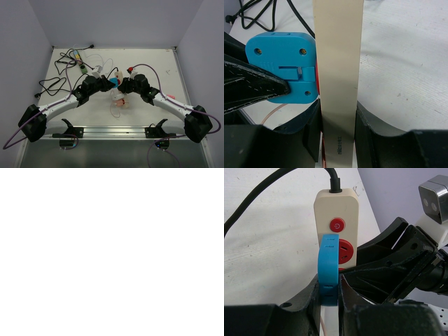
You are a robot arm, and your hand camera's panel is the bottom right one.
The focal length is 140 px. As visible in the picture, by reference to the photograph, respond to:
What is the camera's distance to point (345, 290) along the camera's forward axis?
0.319 feet

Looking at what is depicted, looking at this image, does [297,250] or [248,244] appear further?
[297,250]

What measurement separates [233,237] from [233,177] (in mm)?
121

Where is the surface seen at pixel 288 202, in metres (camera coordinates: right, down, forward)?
(-0.122, -0.126, 0.334)

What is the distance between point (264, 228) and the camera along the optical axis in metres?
0.279

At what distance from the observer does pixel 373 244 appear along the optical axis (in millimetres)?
198

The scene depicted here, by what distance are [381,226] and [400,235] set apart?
531mm

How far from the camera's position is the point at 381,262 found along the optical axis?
163mm

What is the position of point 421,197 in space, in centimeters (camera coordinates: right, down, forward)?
(10.2, -6.8, 16.5)

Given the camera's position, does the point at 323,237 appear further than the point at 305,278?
No

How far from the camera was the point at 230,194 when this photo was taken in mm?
250

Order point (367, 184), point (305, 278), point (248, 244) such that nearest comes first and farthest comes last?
point (248, 244) < point (305, 278) < point (367, 184)

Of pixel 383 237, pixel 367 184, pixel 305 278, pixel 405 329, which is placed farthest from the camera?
pixel 367 184

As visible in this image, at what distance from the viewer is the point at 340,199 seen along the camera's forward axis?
0.129 metres

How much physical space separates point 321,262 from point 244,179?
0.288 meters

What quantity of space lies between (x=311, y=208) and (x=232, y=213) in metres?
0.187

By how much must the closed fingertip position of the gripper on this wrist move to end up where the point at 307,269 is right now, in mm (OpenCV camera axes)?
(-66, 16, 183)

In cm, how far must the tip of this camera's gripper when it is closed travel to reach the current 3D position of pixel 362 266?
4.6

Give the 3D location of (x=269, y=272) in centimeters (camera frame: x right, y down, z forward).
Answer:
(-13.7, 3.7, 26.7)

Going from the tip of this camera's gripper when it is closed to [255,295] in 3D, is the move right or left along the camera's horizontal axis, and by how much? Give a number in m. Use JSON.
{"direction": "left", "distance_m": 0.140}

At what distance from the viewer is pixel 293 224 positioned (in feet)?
1.082

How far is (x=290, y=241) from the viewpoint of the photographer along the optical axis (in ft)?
1.034

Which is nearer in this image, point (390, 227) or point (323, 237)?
point (323, 237)

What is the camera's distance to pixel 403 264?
15.4cm

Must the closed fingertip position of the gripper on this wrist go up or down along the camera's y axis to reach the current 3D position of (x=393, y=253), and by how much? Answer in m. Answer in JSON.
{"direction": "up", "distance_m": 0.024}

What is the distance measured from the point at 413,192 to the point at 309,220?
484 mm

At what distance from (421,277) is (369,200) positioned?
0.628 m
